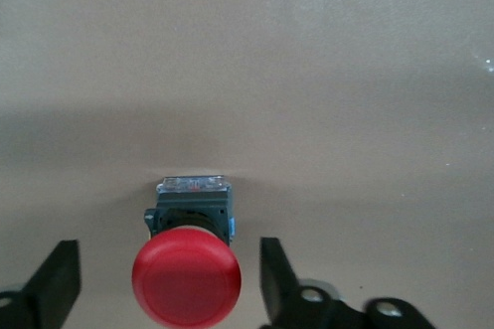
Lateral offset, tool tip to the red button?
0.007 metres to the right.
